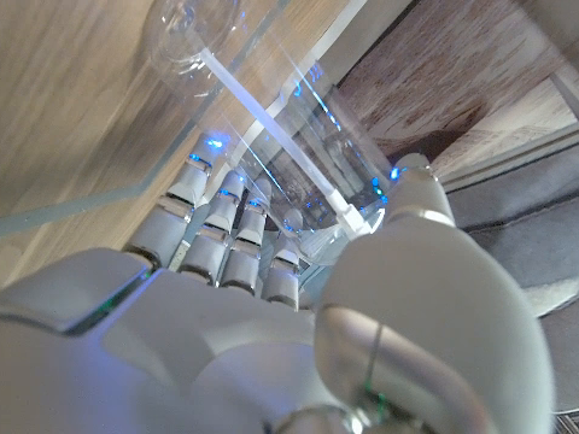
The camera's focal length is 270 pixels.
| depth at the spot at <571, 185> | 29.9 cm |
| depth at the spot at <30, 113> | 10.7 cm |
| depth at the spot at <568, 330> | 35.8 cm |
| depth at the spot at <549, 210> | 31.1 cm |
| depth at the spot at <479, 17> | 28.7 cm |
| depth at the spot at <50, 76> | 10.2 cm |
